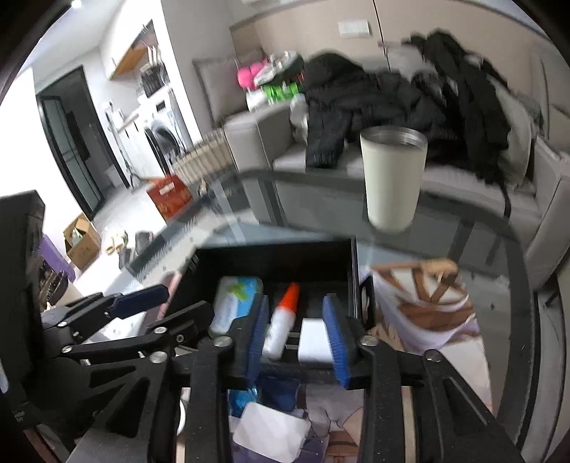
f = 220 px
What depth would a depth sensor at the camera report for the surface at (200, 215)? approx. 0.460 m
What depth would a depth sensor at the camera report for the cream tumbler located at (392, 178)? approx. 0.227 m
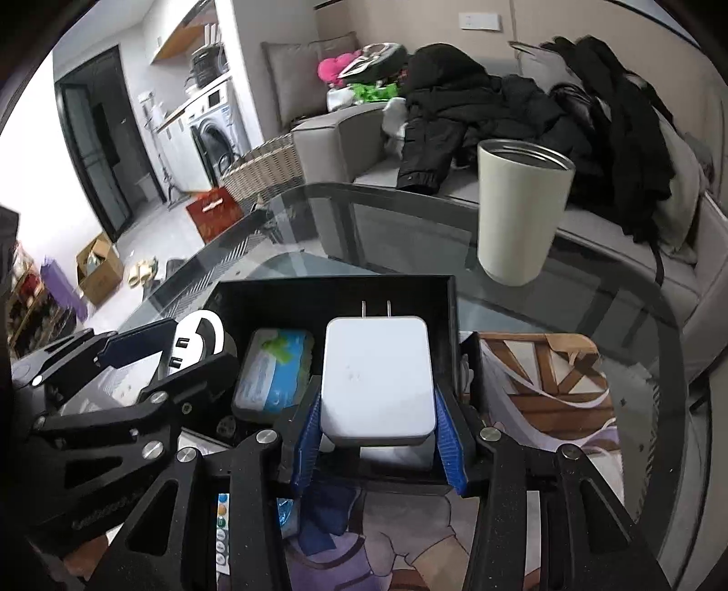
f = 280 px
What depth would a depth sensor at the camera report for the cream tumbler located at (518, 208)? approx. 0.189 m
What depth would a depth sensor at the camera report for the black open box located at (336, 286)? approx. 0.176 m
